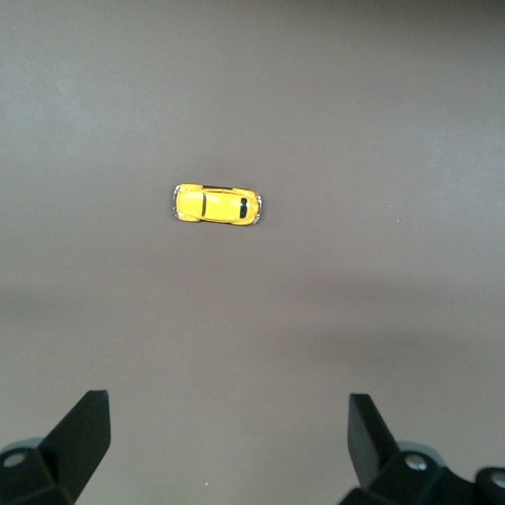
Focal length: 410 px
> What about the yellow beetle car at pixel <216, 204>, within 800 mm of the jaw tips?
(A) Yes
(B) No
A
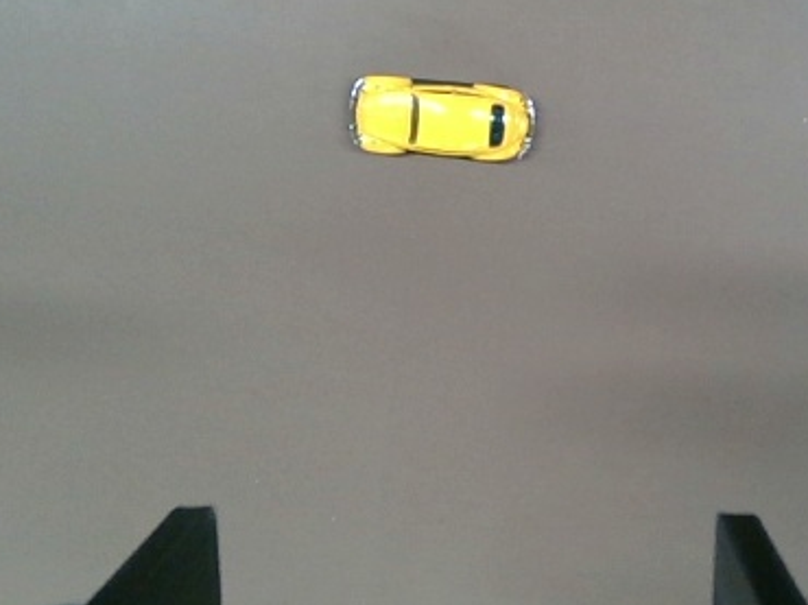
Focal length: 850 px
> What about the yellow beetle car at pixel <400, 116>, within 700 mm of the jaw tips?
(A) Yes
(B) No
A
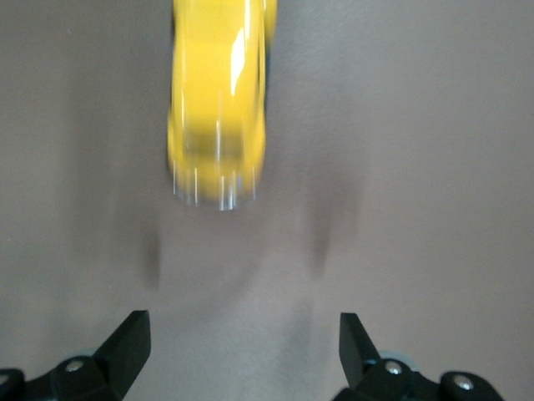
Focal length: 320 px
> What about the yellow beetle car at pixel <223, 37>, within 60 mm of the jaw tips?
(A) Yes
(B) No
B
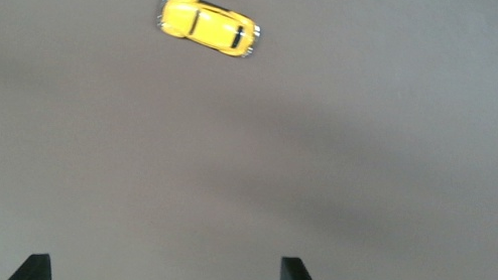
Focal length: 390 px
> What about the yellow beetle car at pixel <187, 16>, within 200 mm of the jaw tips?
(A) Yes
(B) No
B
